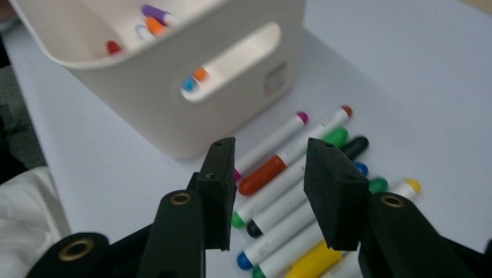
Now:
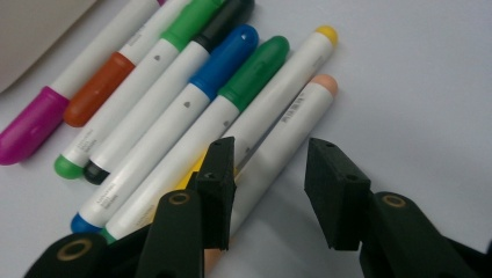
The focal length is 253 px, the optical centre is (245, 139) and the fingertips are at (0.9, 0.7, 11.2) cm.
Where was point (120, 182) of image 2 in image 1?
[268, 241]
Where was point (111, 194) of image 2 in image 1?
[264, 248]
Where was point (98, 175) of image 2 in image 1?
[255, 232]
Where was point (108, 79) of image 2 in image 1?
[269, 171]
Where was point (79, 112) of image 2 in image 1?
[248, 188]
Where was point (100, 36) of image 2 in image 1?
[266, 140]
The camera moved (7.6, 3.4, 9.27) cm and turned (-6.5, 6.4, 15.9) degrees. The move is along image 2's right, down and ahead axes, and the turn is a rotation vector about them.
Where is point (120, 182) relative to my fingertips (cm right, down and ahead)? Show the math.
Same point in image 1: (268, 241)
Lens distortion: small
Without the rotation = (268, 241) rotated by (6.5, -6.4, -15.9) degrees = (262, 203)
Disparity in x = 262 - 120 = 142 px
Pixels from centre = 262 - 245 = 17 px
Depth = (focal length * move right - pixels from centre * move ahead) / disparity = (253 * 7.6 - 17 * 9.27) / 142 = (1922.8 - 157.59) / 142 = 1765.21 / 142 = 12.4 cm
Right of the camera = (x - centre x) * depth / focal length = (120 - 245) * 12.4 / 253 = -6.1 cm
Down from the camera = (y - centre y) * depth / focal length = (182 - 139) * 12.4 / 253 = 2.1 cm
From the fingertips = (right, down, depth) - fingertips = (-6.1, 2.1, 12.4) - (0.9, 0.7, 11.2) = (-7.0, 1.4, 1.2) cm
Would the fingertips close on that exact spot? no
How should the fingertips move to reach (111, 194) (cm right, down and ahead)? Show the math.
Same point in image 1: (264, 248)
Lens distortion: small
Without the rotation = (264, 248) rotated by (6.5, -6.4, -15.9) degrees = (260, 210)
Disparity in x = 260 - 111 = 149 px
Pixels from centre = 260 - 245 = 15 px
Depth = (focal length * move right - pixels from centre * move ahead) / disparity = (253 * 7.6 - 15 * 9.27) / 149 = (1922.8 - 139.05) / 149 = 1783.75 / 149 = 12.0 cm
Right of the camera = (x - centre x) * depth / focal length = (111 - 245) * 12.0 / 253 = -6.4 cm
Down from the camera = (y - centre y) * depth / focal length = (194 - 139) * 12.0 / 253 = 2.6 cm
From the fingertips = (right, down, depth) - fingertips = (-6.4, 2.6, 12.0) - (0.9, 0.7, 11.2) = (-7.3, 1.9, 0.8) cm
Would the fingertips close on that exact spot? no
